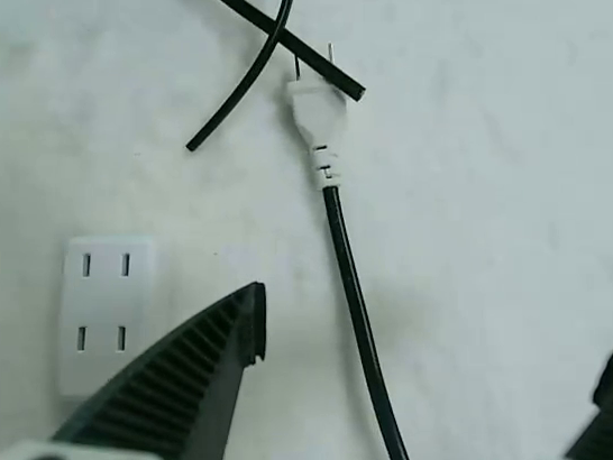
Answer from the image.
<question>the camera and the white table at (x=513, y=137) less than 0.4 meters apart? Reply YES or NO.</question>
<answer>YES.</answer>
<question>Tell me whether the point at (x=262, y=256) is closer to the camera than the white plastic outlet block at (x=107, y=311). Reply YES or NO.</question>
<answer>NO.</answer>
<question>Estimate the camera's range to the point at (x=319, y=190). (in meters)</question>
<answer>0.178 meters.</answer>
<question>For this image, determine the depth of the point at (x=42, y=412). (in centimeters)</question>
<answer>16.1 centimeters.</answer>
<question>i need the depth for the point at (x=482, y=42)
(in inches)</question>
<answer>7.7 inches.</answer>
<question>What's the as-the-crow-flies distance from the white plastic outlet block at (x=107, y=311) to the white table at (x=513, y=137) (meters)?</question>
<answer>0.149 meters.</answer>
